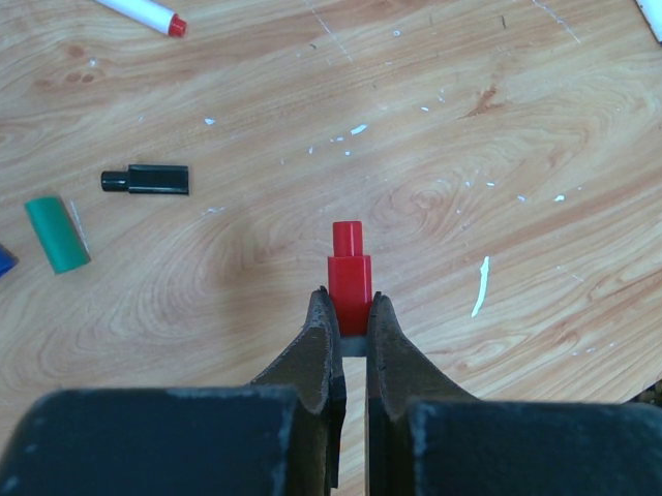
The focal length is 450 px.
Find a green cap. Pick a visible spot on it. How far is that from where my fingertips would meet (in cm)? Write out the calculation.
Where the fingertips would meet: at (357, 304), depth ≈ 14.9 cm
Green cap: at (51, 221), depth ≈ 17.6 cm
Ahead = object depth − fingertip depth = 17.6 − 14.9 = 2.7 cm
Right of the fingertips ≈ -12.2 cm
Down from the fingertips ≈ -3.0 cm
Distance = √(ahead² + right² + down²) = √(2.7² + (-12.2)² + (-3.0)²) = 12.9 cm
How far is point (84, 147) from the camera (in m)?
0.186
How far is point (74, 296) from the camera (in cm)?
18.7
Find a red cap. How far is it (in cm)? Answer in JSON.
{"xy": [178, 25], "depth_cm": 19.0}
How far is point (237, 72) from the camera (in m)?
0.203
